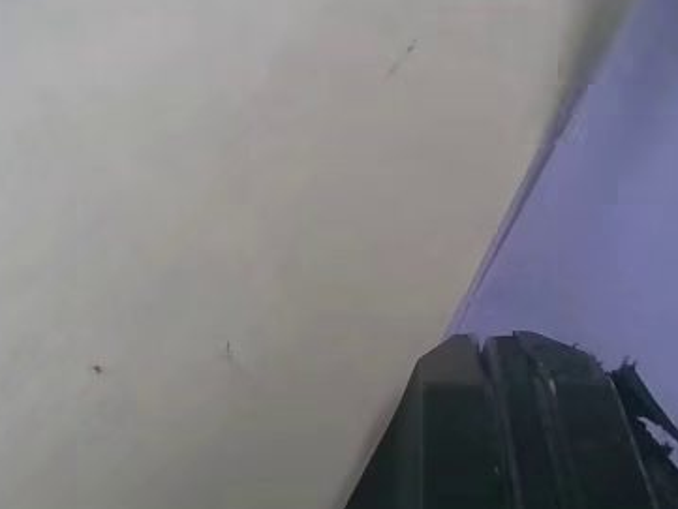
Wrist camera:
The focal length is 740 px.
Question: Which sits closer to the camera, pixel (x=556, y=104) or pixel (x=474, y=431), in this frame?
Answer: pixel (x=474, y=431)

Question: Give the 3D distance separating pixel (x=130, y=344) and pixel (x=630, y=293).
Answer: 0.071 meters

Question: What distance separates pixel (x=551, y=275) from the camera?
Answer: 0.101 meters

